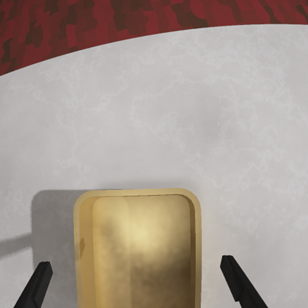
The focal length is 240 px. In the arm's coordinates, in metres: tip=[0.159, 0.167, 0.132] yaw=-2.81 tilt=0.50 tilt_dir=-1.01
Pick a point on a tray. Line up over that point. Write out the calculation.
Tray: at (138, 248)
Where the gripper would land: (148, 238)
Offset right in the picture ≈ -0.009 m
Offset up in the picture ≈ -0.008 m
Picture right, in the arm's axes = (cos(yaw), sin(yaw)) = (cos(-2.81), sin(-2.81)) = (-0.946, -0.326)
Picture up, in the arm's axes = (-sin(yaw), cos(yaw)) = (0.326, -0.946)
Move = offset right × picture right + offset up × picture up = -0.009 × (-0.946, -0.326) + (-0.008) × (0.326, -0.946) = (0.006, 0.011) m
Goal = tip + move = (0.159, 0.167) + (0.006, 0.011) = (0.165, 0.178) m
Length of the move = √(0.006² + 0.011²) = 0.013 m
Already lined up (within 0.02 m)? 0.013 < 0.02, so yes
